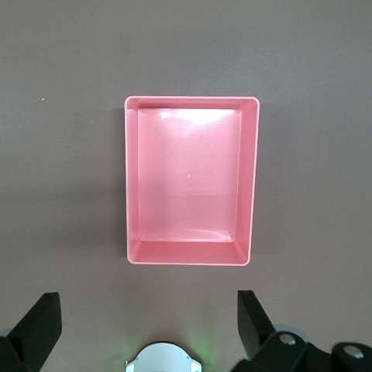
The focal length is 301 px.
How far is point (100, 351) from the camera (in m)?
0.754
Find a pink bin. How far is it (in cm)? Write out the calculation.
Pixel: (191, 258)
Edges: (190, 264), (191, 97)
Size in pixels = √((191 - 190)² + (264 - 97)²) = 167 px
Physical size ≈ 32.5 cm
Depth = focal length × physical size / size in pixels = 301 × 32.5 / 167 = 58.6 cm
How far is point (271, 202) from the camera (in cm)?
66.2
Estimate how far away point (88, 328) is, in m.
0.742
